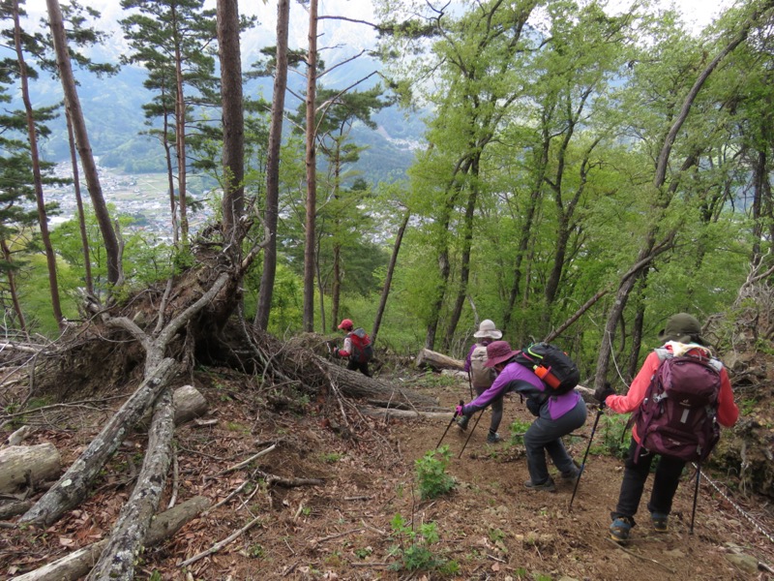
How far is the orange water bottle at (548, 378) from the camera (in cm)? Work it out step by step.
Endpoints: (536, 365), (557, 386)
Physical span ≈ 31.3 cm
Span in pixels = √((557 − 536)² + (386 − 365)²) = 30 px
Focal length ≈ 390 px
Depth = focal length × physical span / span in pixels = 390 × 31.3 / 30 = 406.9 cm
